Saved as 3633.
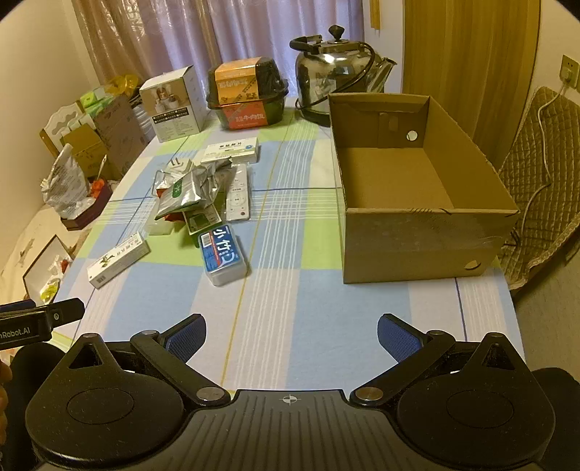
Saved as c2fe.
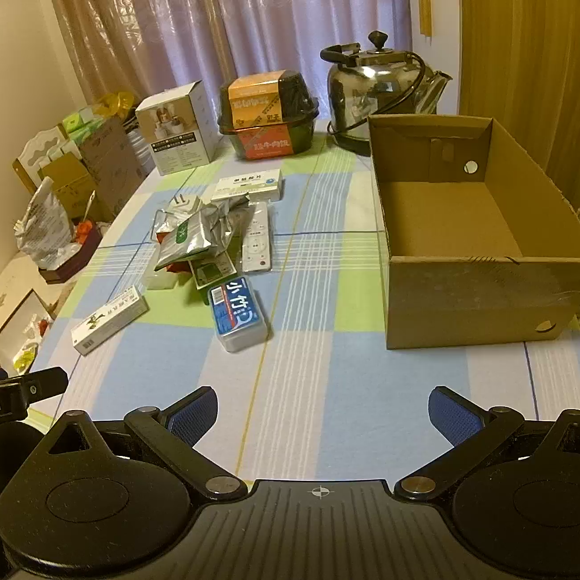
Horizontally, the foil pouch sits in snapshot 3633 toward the left.
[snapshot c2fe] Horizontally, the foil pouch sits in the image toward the left.
